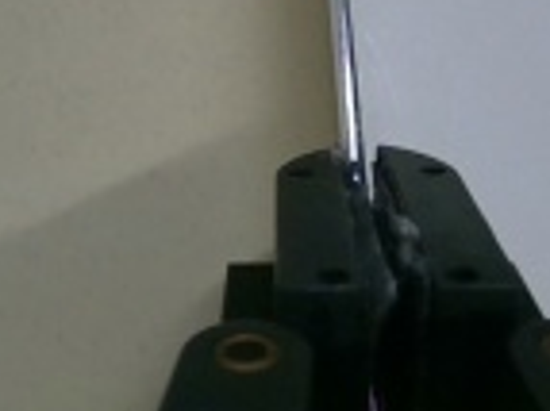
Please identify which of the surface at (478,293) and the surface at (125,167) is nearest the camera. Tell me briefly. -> Should be the surface at (478,293).
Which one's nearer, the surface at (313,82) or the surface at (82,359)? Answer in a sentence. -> The surface at (82,359) is nearer the lens.
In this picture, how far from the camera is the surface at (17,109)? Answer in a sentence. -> That's 13.3 cm.
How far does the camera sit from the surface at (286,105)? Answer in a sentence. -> Its depth is about 14.9 cm.
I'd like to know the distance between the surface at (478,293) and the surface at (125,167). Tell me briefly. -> Just about 7.4 cm.
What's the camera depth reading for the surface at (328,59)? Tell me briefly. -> 15.9 cm or so.
